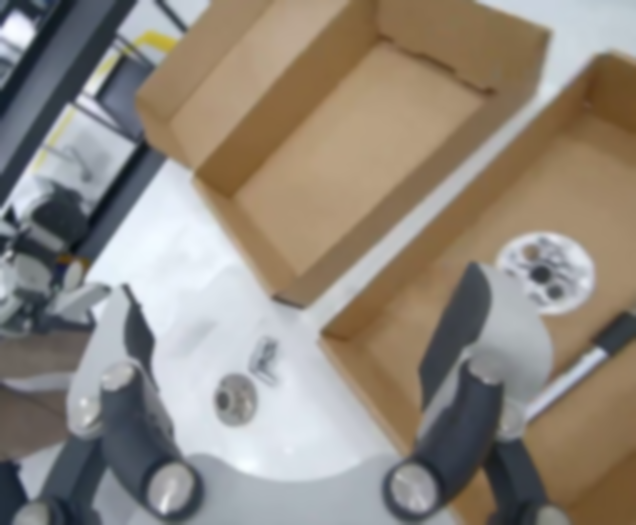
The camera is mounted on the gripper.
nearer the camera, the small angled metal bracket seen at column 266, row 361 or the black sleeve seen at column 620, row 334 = the black sleeve
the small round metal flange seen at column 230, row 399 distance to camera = 36.0 cm
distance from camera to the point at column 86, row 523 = 6.6 cm
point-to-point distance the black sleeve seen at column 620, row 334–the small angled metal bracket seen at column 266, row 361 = 31.4 cm
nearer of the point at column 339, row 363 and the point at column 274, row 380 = the point at column 339, row 363
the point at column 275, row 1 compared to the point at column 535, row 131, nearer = the point at column 535, row 131
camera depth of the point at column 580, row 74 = 24.6 cm
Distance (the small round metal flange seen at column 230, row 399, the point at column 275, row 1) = 56.6 cm
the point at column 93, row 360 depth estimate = 8.6 cm
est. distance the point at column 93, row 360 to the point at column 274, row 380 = 28.8 cm
